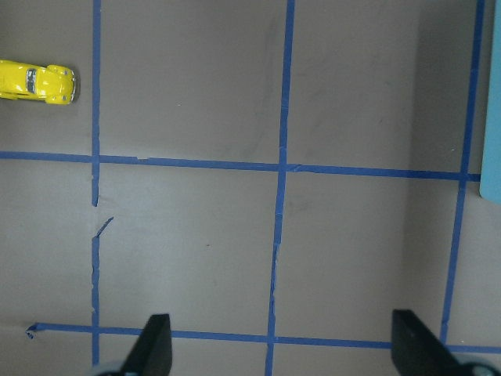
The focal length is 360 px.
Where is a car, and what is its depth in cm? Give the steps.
Pixel: (51, 84)
Endpoints: (35, 100), (38, 66)
Apparent size = √((38 - 35)² + (100 - 66)²) = 34 px
True size ≈ 4.1 cm
Distance from the camera = focal length · true size / apparent size = 360 · 4.1 / 34 = 43.4 cm
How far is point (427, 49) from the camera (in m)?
0.461
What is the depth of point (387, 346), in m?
0.508
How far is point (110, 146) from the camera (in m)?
0.479
